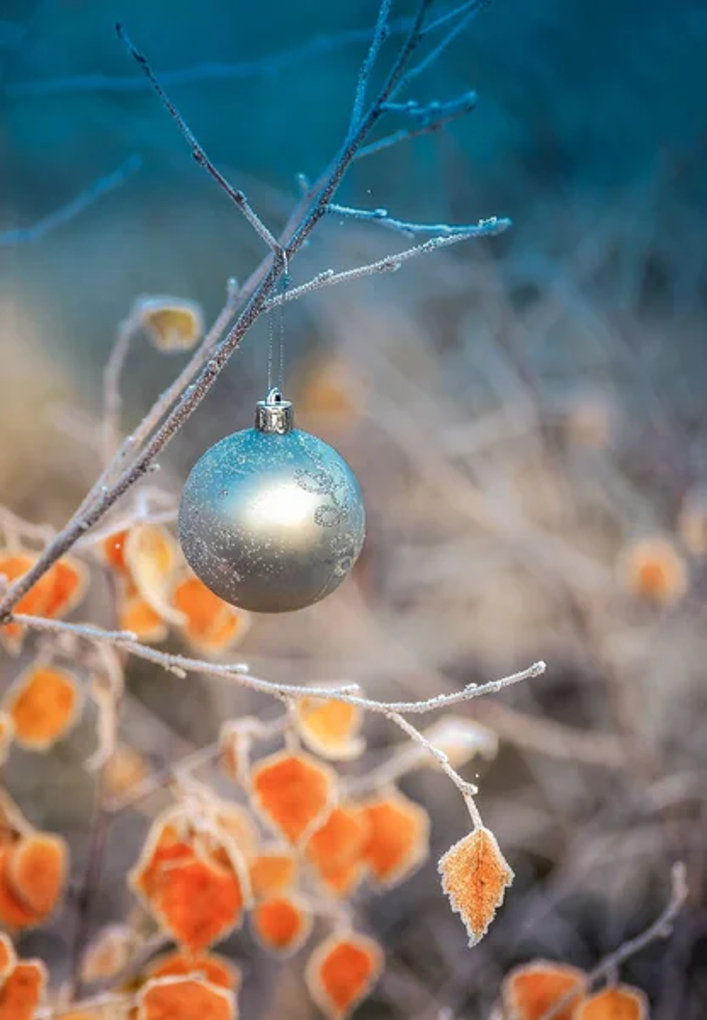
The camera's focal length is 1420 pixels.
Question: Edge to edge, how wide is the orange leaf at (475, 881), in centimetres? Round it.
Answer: That'd be about 2 centimetres.

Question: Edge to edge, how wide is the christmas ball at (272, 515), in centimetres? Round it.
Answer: That'd be about 6 centimetres.

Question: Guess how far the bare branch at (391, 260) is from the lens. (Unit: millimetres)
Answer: Estimated at 448 millimetres.

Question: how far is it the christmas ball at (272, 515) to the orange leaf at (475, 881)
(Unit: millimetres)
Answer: It's about 133 millimetres.

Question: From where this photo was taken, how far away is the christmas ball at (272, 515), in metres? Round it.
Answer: 0.46 metres from the camera.

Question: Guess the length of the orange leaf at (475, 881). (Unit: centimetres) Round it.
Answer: About 4 centimetres, I think.

